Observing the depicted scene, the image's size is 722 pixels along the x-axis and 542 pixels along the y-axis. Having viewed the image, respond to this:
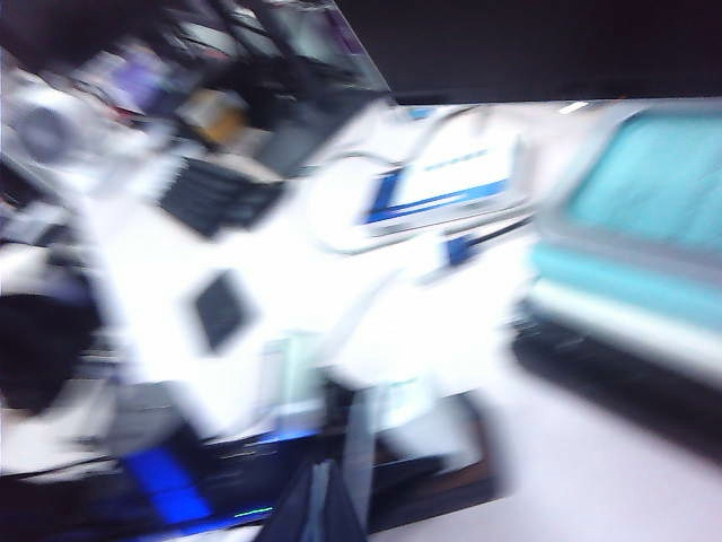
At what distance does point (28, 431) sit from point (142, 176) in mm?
1574

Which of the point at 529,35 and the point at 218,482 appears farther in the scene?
the point at 218,482

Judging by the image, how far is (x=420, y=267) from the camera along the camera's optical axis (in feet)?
1.853

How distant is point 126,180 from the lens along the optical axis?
138.2cm

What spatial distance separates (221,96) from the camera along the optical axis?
99.8 cm

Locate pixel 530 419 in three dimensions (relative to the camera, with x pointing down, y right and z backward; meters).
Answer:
(0.116, 0.126, -0.397)

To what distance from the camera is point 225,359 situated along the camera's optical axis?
0.645 meters

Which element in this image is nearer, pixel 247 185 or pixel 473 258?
pixel 473 258

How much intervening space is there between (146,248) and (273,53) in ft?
1.451

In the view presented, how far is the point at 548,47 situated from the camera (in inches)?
10.67

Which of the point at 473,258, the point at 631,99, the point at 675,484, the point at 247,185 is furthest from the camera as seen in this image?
the point at 247,185

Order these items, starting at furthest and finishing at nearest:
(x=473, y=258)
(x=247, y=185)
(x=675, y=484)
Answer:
(x=247, y=185) > (x=473, y=258) > (x=675, y=484)

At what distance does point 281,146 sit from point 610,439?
74.4cm

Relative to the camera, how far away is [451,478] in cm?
36.3

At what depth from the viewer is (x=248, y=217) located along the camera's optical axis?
79.4cm

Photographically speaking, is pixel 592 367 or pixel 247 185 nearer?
pixel 592 367

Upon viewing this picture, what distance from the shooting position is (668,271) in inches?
11.64

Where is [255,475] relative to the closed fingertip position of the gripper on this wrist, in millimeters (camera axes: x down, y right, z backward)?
(101, -66, -250)

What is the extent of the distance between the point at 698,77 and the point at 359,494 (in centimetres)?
30.6

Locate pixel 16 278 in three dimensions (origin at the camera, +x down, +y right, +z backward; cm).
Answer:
(2.6, -103.1, -151.2)

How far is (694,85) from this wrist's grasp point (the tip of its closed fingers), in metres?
0.241

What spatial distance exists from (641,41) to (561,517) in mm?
290

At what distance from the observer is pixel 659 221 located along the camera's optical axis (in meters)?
0.324

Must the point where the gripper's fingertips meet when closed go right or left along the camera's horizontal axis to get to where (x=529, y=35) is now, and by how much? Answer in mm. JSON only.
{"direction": "right", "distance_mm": 95}

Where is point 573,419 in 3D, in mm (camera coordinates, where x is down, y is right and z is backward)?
(110, 152, -379)

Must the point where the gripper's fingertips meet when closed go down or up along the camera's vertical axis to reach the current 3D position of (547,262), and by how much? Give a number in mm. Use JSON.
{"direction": "up", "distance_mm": 42}

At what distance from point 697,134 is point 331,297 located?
41.3 cm
